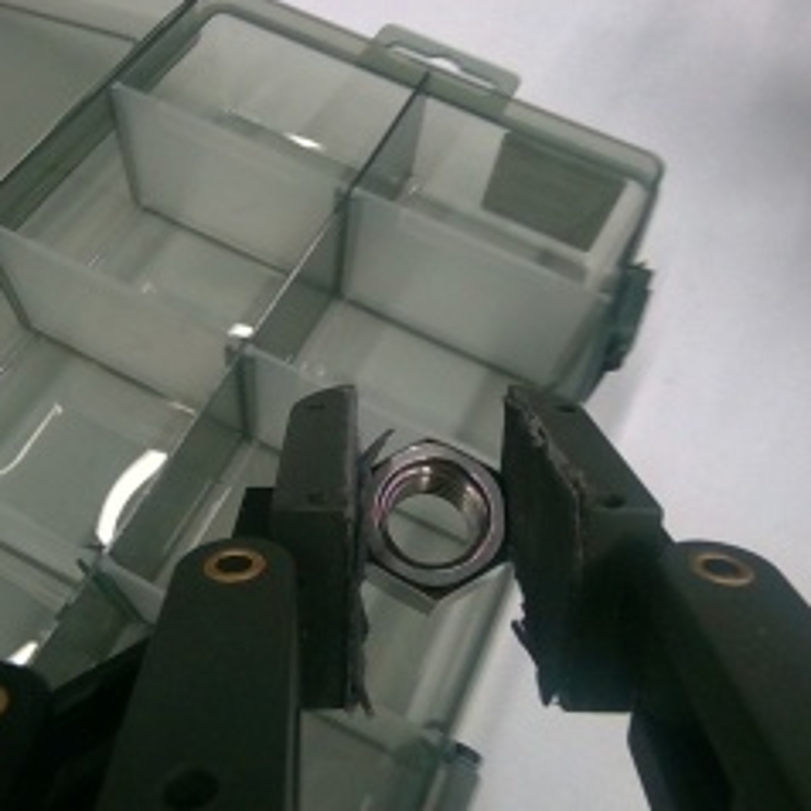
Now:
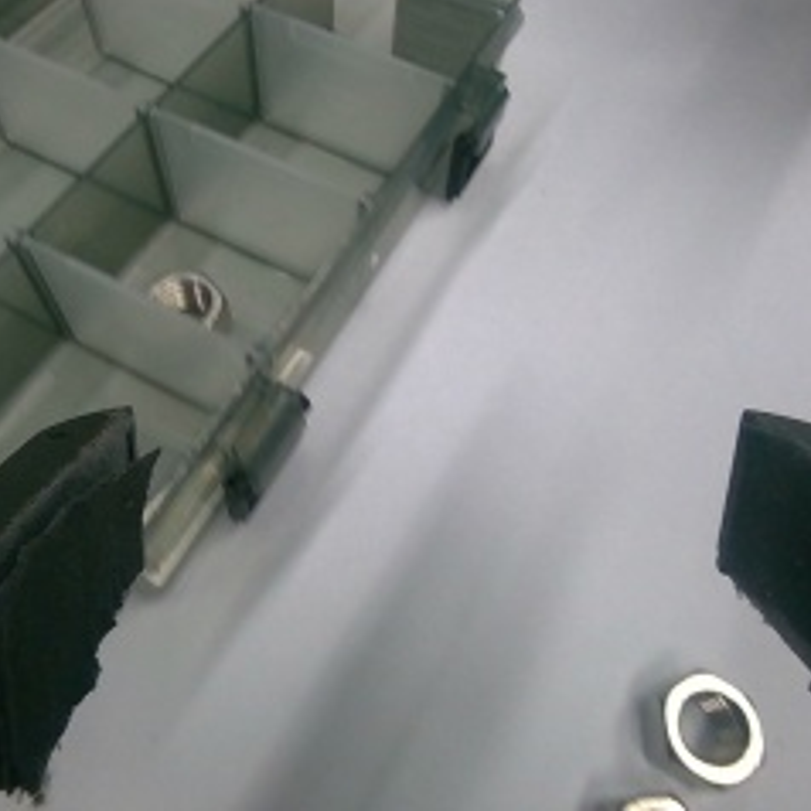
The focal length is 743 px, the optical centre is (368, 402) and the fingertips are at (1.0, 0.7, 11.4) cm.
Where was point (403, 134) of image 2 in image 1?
[541, 349]
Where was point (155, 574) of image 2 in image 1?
out of view
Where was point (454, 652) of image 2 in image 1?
out of view
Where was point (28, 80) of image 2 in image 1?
[75, 287]
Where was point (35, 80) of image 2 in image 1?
[84, 289]
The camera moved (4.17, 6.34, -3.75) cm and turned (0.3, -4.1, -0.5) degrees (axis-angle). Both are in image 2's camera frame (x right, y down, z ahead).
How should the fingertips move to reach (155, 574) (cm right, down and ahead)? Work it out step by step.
In image 1: out of view, so can't triangulate
Depth ≈ 16.2 cm
Right of the camera = (x - centre x) * depth / focal length = (155 - 368) * 16.2 / 743 = -4.6 cm
Down from the camera = (y - centre y) * depth / focal length = (574 - 402) * 16.2 / 743 = 3.8 cm
From the fingertips = (right, down, depth) - fingertips = (-4.6, 3.8, 16.2) - (1.0, 0.7, 11.4) = (-5.6, 3.1, 4.8) cm
If I closed now, would that point be between the fingertips? no
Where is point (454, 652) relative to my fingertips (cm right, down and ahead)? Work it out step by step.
In image 1: out of view, so can't triangulate
Depth ≈ 16.9 cm
Right of the camera = (x - centre x) * depth / focal length = (454 - 368) * 16.9 / 743 = 2.0 cm
Down from the camera = (y - centre y) * depth / focal length = (652 - 402) * 16.9 / 743 = 5.7 cm
From the fingertips = (right, down, depth) - fingertips = (2.0, 5.7, 16.9) - (1.0, 0.7, 11.4) = (1.0, 5.0, 5.5) cm
If I closed now, would that point be between the fingertips? no
